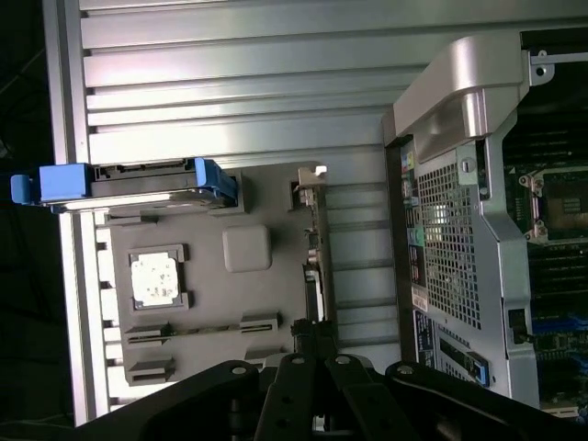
Measured from the camera, the green memory stick at (197, 332) is 13.6 inches away.
Of the hard drive at (148, 188) and point (237, 194), the shallower in depth is the hard drive at (148, 188).
The desk at (230, 83) sits 14.6 inches from the camera.
In the depth comparison of the gpu at (315, 266) and point (432, 76), the closer one is point (432, 76).
